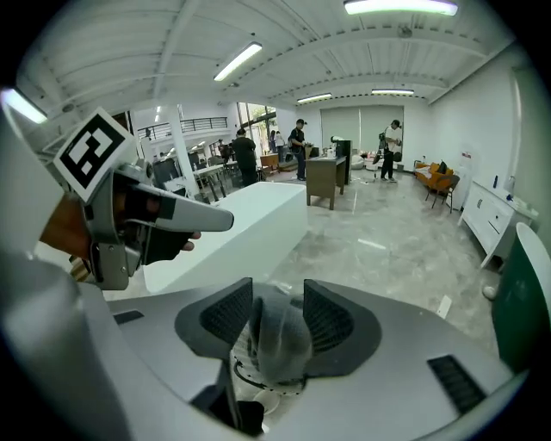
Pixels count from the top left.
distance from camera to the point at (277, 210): 0.98m
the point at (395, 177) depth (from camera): 3.13m
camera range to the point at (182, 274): 0.50m
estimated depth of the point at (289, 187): 1.36m
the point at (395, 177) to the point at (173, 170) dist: 6.36m
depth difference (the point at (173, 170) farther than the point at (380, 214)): 1.08m
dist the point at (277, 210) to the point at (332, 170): 1.15m
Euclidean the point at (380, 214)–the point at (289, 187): 1.45m
